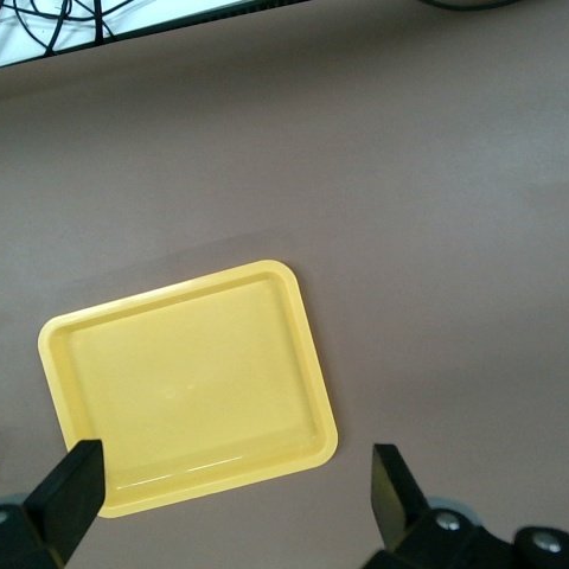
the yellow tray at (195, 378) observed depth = 0.596m
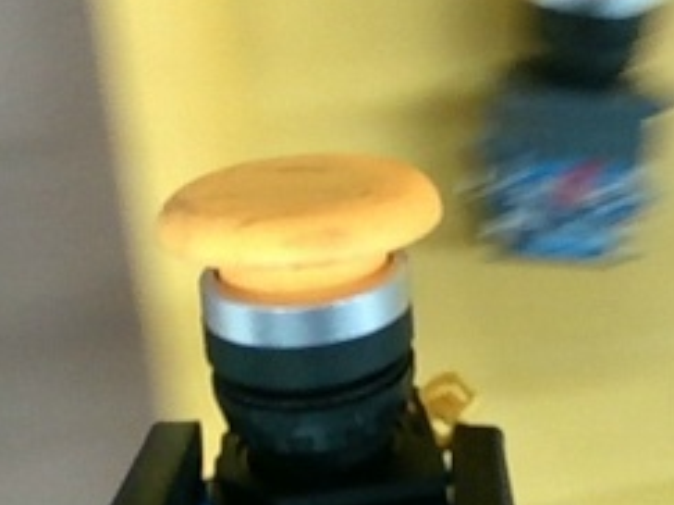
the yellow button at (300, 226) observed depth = 0.136m
